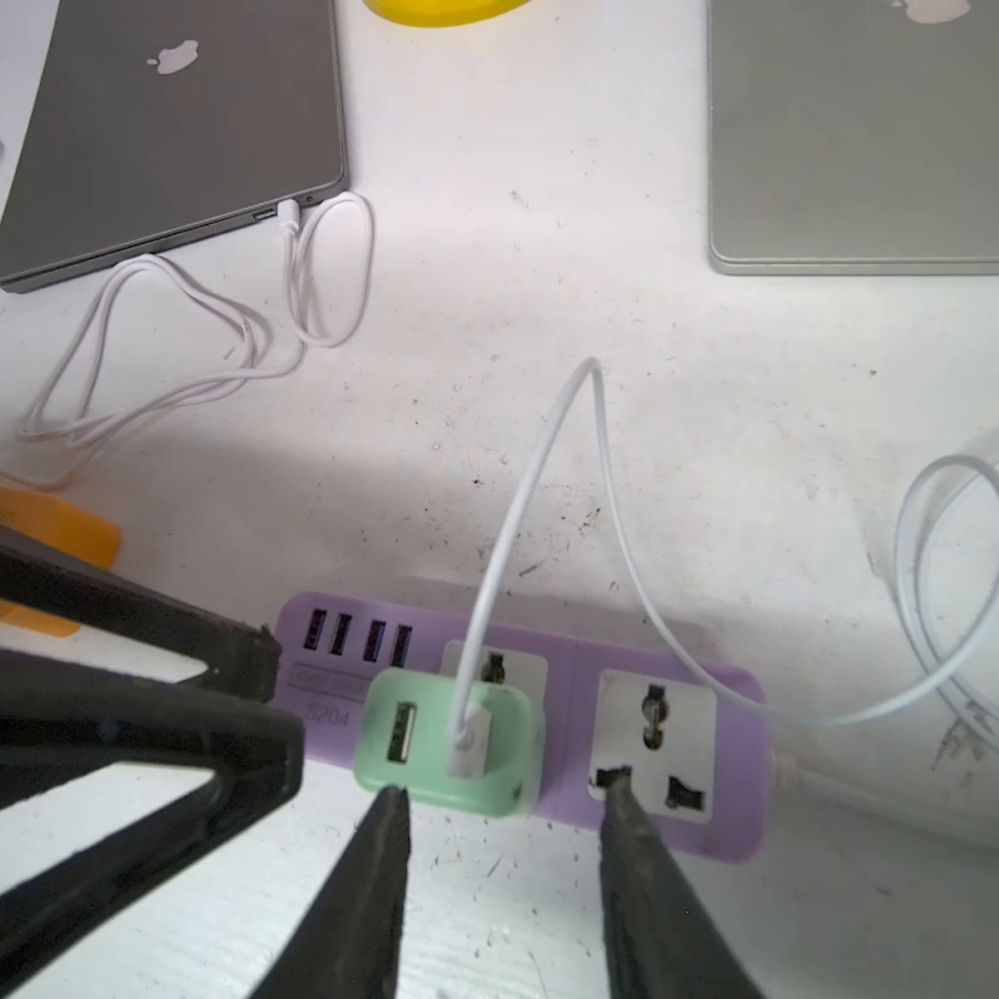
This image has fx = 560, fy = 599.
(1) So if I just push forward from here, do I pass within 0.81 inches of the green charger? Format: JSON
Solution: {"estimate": false}
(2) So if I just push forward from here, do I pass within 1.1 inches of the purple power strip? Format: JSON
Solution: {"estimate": false}
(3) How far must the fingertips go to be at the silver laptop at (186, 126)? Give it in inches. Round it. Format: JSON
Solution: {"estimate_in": 16}
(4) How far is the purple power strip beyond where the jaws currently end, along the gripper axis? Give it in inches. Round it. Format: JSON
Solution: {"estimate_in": 3}
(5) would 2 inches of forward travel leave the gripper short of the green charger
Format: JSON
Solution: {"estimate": false}
